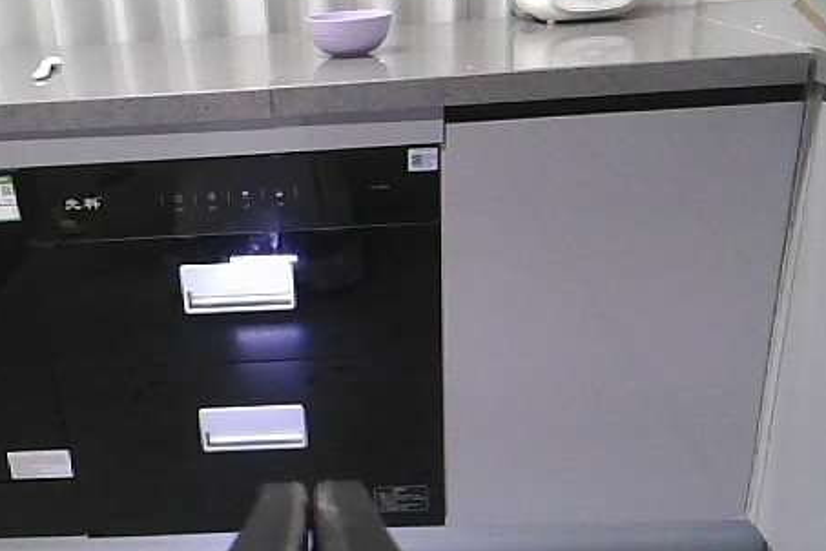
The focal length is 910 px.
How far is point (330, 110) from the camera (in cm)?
117.8
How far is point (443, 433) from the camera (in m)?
1.39
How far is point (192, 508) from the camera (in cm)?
146.5
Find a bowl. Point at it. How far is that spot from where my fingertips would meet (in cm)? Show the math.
Where the fingertips would meet: at (313, 548), depth ≈ 12.0 cm
Bowl: at (343, 33), depth ≈ 132.4 cm
Forward = object depth - fingertip depth = 132.4 - 12.0 = 120.4 cm
Right of the fingertips ≈ 4.5 cm
Down from the fingertips ≈ -45.0 cm
Total distance = √(forward² + right² + down²) = √(120.4² + 4.5² + (-45.0)²) = 128.6 cm
